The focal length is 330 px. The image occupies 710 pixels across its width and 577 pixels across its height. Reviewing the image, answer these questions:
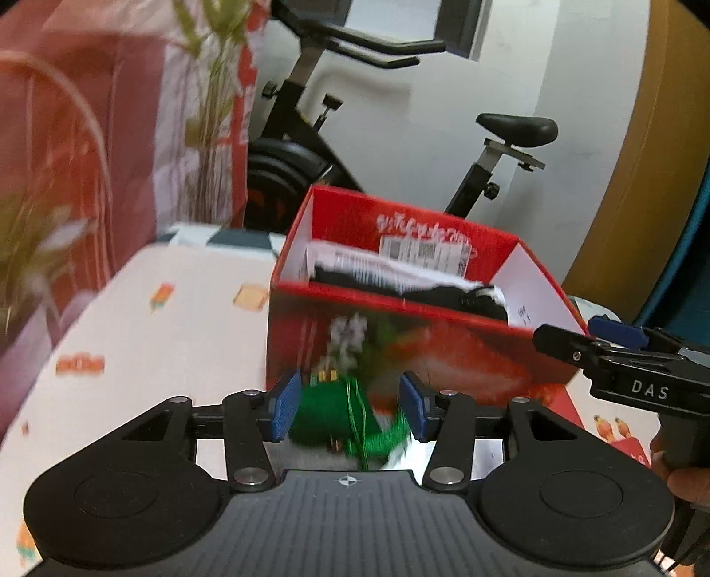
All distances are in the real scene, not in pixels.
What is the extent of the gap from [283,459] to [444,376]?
5.76 inches

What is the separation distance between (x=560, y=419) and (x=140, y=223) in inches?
20.08

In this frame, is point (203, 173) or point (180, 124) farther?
point (203, 173)

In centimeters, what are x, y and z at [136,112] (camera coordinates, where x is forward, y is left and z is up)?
(30.0, 26.4, 23.0)

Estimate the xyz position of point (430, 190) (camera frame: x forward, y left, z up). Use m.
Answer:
(1.146, -0.299, 0.394)

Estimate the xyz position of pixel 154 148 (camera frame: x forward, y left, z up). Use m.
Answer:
(0.375, 0.275, 0.213)

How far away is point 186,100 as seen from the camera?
1.340 feet

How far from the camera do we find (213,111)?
1.659 ft

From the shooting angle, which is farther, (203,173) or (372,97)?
(372,97)

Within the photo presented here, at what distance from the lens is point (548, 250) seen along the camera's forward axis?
0.843 metres

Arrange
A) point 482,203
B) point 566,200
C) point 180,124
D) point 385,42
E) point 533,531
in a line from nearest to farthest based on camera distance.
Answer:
point 533,531, point 180,124, point 385,42, point 566,200, point 482,203

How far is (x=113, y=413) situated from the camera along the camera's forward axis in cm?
22.7

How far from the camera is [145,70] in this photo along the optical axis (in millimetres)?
278

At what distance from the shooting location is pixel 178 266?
41.8cm

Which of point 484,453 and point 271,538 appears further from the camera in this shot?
point 484,453

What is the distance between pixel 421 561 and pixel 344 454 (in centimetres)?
20.4

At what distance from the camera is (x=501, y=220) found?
116.6cm

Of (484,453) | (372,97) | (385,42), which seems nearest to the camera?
(484,453)

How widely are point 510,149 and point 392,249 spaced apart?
64.5 cm

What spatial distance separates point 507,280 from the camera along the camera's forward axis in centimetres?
42.4

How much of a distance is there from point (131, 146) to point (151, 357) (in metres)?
0.264

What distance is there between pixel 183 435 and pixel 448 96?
1.206 meters

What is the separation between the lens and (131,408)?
0.781 ft
